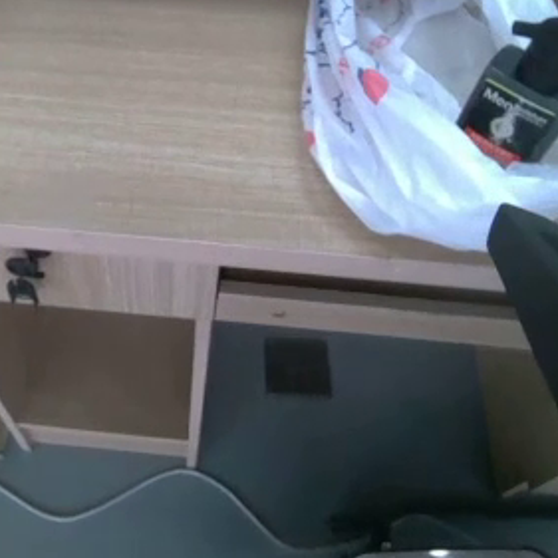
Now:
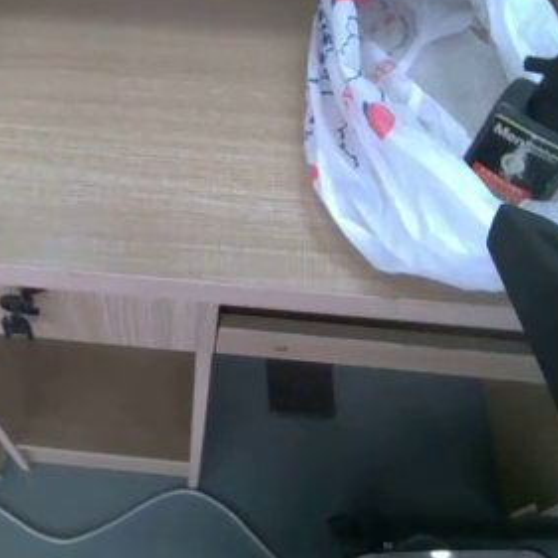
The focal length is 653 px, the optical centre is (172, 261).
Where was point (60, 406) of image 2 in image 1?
[61, 385]
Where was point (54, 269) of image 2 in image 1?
[60, 229]
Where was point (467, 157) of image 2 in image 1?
[459, 122]
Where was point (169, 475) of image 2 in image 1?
[168, 455]
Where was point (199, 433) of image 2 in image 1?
[198, 410]
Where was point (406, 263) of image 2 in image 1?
[399, 223]
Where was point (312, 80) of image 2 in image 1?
[310, 52]
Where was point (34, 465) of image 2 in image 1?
[35, 445]
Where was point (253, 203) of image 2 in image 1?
[252, 169]
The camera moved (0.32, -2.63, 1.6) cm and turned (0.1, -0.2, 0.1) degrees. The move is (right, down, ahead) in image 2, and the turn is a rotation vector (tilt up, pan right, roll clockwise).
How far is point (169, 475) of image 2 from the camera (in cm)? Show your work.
In image 1: (168, 455)
Lens distortion: small
Corrected for the turn = (168, 455) rotated by (-0.1, 0.2, -0.1) degrees = (171, 456)
Disparity in y = 456 - 475 = -19 px
Pixels from centre = 456 - 261 = 195 px
Depth = (focal length * move down - pixels from centre * move ahead) / disparity = (653 * (-2.63) - 195 * 1.6) / (-19) = (-1717.39 - 312) / (-19) = -2029.39 / (-19) = 106.8 cm
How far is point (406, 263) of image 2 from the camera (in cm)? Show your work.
In image 1: (399, 223)
Lens distortion: small
Corrected for the turn = (399, 223) rotated by (-0.1, 0.2, -0.1) degrees = (401, 224)
Disparity in y = 224 - 263 = -39 px
Pixels from centre = 224 - 261 = -37 px
Depth = (focal length * move down - pixels from centre * move ahead) / disparity = (653 * (-2.63) - (-37) * 1.6) / (-39) = (-1717.39 - (-59.2)) / (-39) = -1658.19 / (-39) = 42.5 cm
